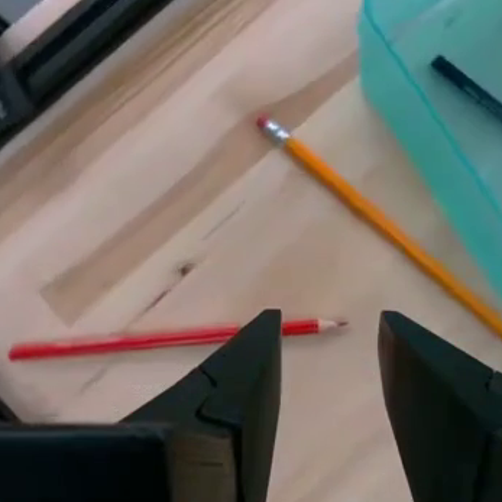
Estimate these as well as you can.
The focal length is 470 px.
### Tap the orange pencil at (360, 206) on its side nearest the dark pencil at (444, 67). Does it scoot right or left as the camera sees it?
left

### If the orange pencil at (360, 206) were knocked directly away from the red pencil at (123, 342), would it slide toward the left or right edge of the picture?
right

### In a left-right mirrored copy of this photo, which side shows the red pencil at (123, 342), right or left?
right

### The dark pencil at (444, 67) would end up on which side, right or left, if the picture were turned through 360°?
right

